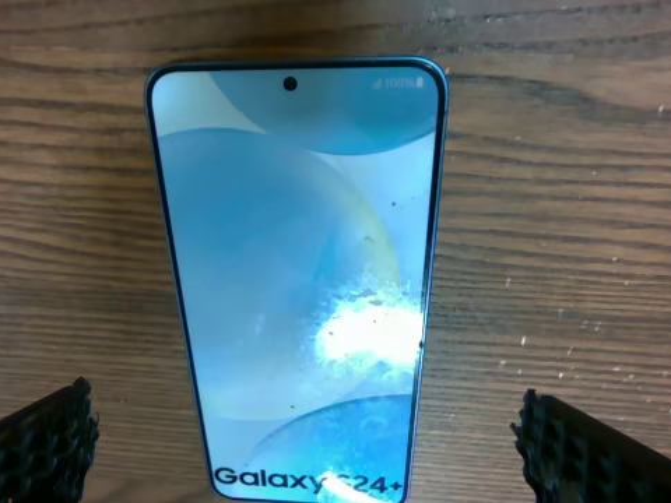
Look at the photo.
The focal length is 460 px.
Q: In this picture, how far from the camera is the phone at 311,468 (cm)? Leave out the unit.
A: 16.4
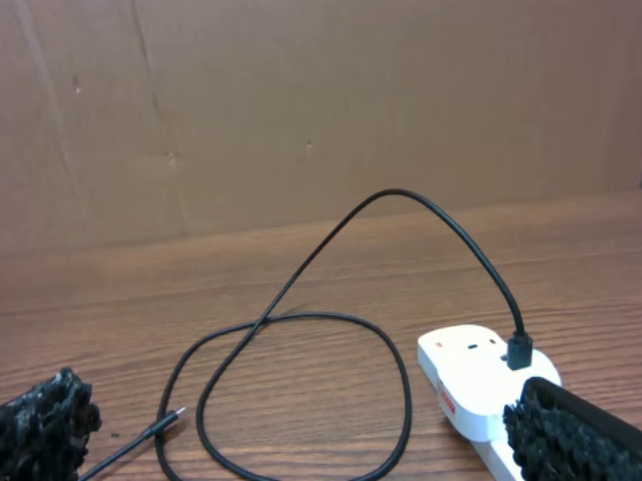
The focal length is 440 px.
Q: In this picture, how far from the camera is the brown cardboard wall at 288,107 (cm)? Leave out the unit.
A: 57.4
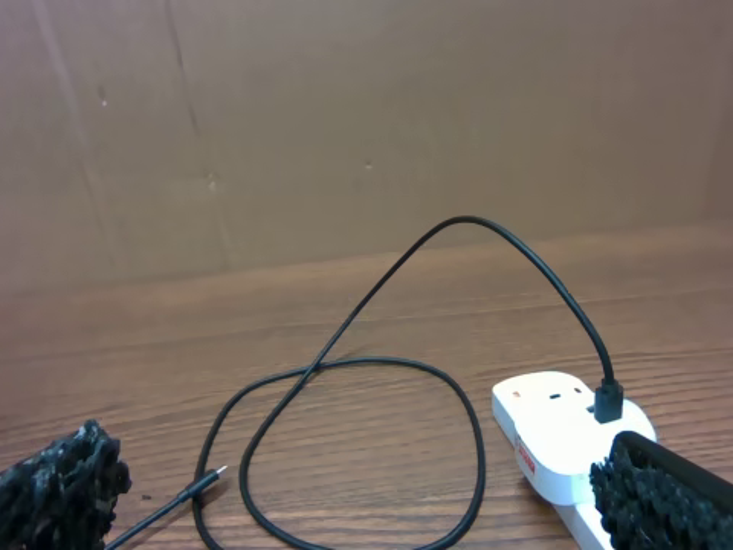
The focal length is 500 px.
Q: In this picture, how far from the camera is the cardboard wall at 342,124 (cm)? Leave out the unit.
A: 57.6
